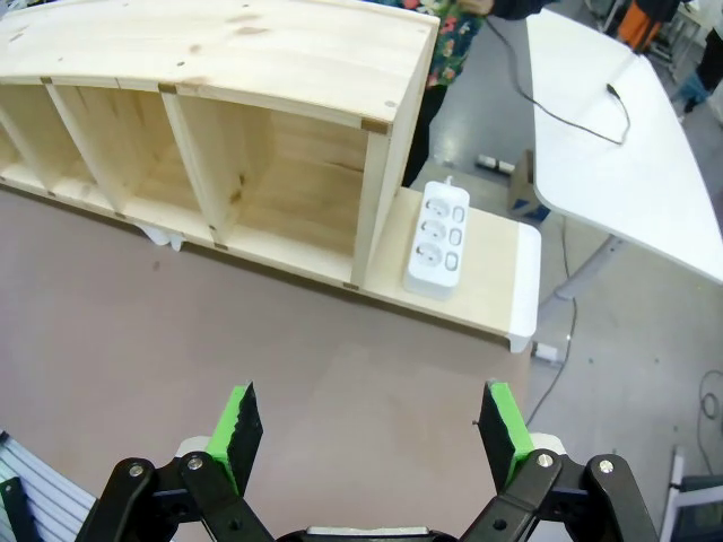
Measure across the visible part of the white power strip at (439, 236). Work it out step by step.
Physical size ≈ 6.7 cm
Opposite edges: (416, 231), (463, 242)
Size in pixels = √((463 − 416)² + (242 − 231)²) = 48 px
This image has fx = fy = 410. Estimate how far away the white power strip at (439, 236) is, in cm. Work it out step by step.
Distance from the camera = focal length × physical size ÷ size in pixels = 410 × 6.7 ÷ 48 = 57.2 cm
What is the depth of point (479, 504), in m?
0.466
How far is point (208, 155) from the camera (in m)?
0.418
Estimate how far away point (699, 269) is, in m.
0.716
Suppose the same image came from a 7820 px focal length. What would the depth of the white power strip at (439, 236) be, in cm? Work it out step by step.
Distance from the camera = focal length × physical size ÷ size in pixels = 7820 × 6.7 ÷ 48 = 1091.5 cm
